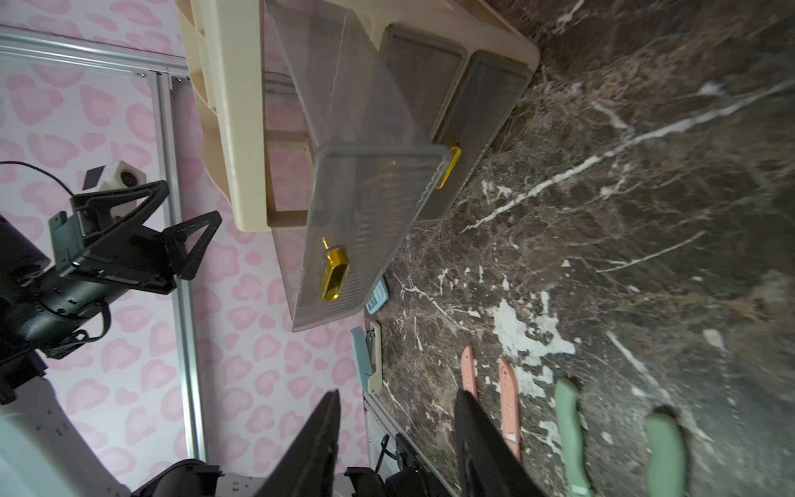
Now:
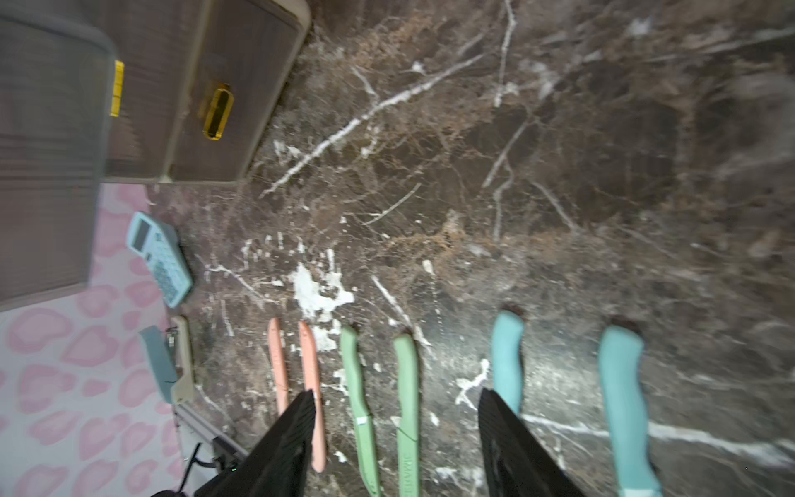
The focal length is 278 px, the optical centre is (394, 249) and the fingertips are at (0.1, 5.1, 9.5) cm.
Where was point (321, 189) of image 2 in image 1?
[538, 229]
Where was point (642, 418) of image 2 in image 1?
out of view
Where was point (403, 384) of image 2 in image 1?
[660, 478]
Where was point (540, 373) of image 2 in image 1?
out of view
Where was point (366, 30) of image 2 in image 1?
[619, 59]
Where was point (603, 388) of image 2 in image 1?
out of view
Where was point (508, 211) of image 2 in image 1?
out of view
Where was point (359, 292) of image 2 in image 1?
[584, 345]
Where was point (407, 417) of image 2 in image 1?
out of view
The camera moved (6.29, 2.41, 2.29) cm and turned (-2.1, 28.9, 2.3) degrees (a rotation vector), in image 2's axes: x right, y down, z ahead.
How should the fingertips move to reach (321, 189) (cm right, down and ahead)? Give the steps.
In image 1: (538, 229)
Lens distortion: small
Corrected for the turn = (538, 229) rotated by (2.1, -28.9, -2.3) degrees = (386, 219)
Shift in x = 386 - 321 = 65 px
Pixels from centre = 386 - 394 = -8 px
Depth = (focal length · move right - pixels from centre · move ahead) / shift = (278 · 6.29 - (-8) · 2.29) / 65 = (1748.62 - (-18.32)) / 65 = 1766.94 / 65 = 27.2 cm
Right of the camera ≈ -7.1 cm
Down from the camera ≈ -5.5 cm
Offset = (right, down, depth) - fingertips = (-7.1, -5.5, 27.2) - (0.1, 5.1, 9.5) = (-7.2, -10.6, 17.7) cm
Would the fingertips close on that exact spot? no
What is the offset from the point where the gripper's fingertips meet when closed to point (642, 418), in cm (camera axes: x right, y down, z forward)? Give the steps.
In image 1: out of view, so can't triangulate
Depth by eye ≈ 15.5 cm
Right of the camera ≈ 13.9 cm
Down from the camera ≈ 8.8 cm
Offset = (right, down, depth) - fingertips = (13.9, 8.8, 15.5) - (0.1, 5.1, 9.5) = (13.8, 3.7, 6.0) cm
Would the fingertips close on that exact spot? no
